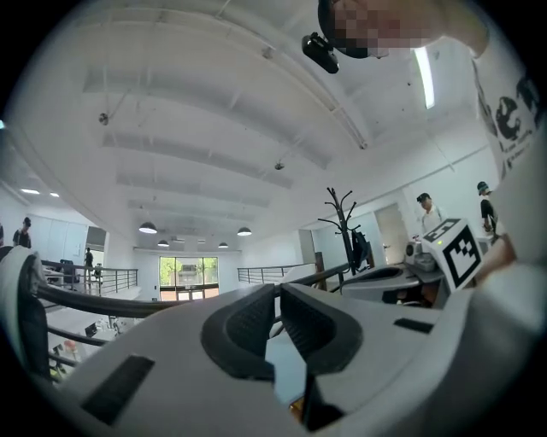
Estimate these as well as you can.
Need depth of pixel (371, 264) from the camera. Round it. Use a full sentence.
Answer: The camera sees pixel (371, 264) at a depth of 2.1 metres.
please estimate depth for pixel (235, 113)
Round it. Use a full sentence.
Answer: The estimated depth of pixel (235, 113) from the camera is 1.9 metres.
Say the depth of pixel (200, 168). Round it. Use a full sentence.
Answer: The z-distance from the camera to pixel (200, 168) is 3.0 metres.
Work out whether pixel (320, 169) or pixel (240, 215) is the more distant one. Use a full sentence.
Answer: Checking pixel (320, 169) against pixel (240, 215), the farther from the camera turns out to be pixel (240, 215).
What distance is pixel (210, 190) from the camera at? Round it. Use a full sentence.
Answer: The estimated depth of pixel (210, 190) from the camera is 3.9 metres.
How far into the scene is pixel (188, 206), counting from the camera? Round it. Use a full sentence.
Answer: Pixel (188, 206) sits 4.3 metres from the camera.
